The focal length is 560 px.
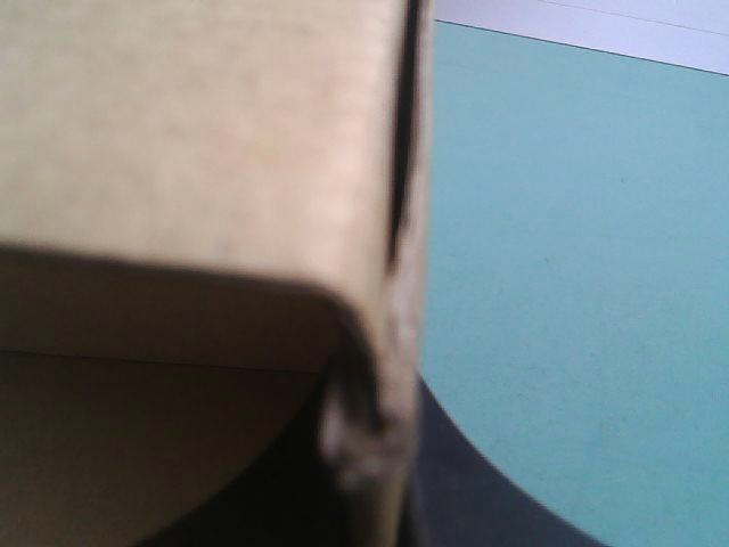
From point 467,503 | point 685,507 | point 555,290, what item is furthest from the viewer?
point 555,290

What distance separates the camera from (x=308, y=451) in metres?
0.081

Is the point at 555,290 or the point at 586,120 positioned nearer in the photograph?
the point at 555,290

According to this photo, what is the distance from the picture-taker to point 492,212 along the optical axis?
32.5cm

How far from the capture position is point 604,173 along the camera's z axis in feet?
1.159

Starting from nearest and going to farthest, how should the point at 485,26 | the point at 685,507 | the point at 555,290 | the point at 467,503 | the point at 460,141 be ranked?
the point at 467,503 < the point at 685,507 < the point at 555,290 < the point at 460,141 < the point at 485,26

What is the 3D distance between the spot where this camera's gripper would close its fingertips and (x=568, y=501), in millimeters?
158

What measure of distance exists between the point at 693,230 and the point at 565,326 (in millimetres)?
114

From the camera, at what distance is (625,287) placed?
302 millimetres

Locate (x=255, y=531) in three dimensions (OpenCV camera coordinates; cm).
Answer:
(-1.2, 3.0, 6.1)

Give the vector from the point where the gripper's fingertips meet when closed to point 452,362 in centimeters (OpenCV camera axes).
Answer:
(4.1, 2.3, 14.4)

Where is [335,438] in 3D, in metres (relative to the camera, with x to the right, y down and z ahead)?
(-0.004, 0.029, 0.085)

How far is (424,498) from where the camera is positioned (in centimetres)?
6.9

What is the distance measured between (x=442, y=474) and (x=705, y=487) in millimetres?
228

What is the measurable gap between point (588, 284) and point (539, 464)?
10.4 centimetres

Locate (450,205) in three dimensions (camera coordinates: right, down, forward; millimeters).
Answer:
(50, -24, 325)

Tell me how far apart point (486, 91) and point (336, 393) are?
1.091 feet

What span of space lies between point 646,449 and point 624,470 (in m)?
0.016

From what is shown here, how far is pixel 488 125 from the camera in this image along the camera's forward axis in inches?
14.53

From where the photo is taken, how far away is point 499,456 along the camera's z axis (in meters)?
0.242

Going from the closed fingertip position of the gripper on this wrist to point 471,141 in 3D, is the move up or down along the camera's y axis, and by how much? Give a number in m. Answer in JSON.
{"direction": "up", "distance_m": 0.099}

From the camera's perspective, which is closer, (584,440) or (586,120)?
(584,440)

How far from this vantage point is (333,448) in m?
0.082

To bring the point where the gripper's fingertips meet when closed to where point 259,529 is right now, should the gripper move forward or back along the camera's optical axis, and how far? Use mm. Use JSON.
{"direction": "back", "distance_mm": 61}

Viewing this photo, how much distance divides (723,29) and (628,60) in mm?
128

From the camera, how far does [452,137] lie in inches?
14.13

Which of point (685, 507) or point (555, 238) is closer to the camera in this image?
point (685, 507)
